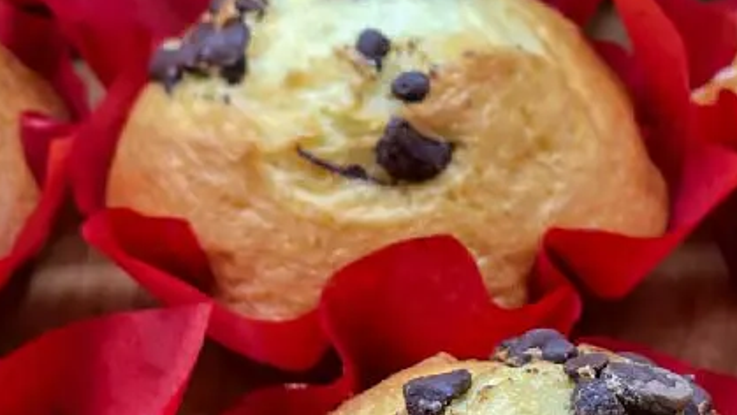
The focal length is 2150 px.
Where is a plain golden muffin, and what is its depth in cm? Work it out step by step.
Location: (379, 129)
Endpoints: (120, 138), (634, 125)
Span in pixels = √((634 - 120)² + (138 - 125)²) = 514 px
Actual span ≈ 7.3 cm
Distance from the camera = focal length · actual span / span in pixels = 2150 · 7.3 / 514 = 30.5 cm
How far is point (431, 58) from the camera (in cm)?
30.3
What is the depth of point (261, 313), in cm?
30.8
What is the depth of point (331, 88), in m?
0.303
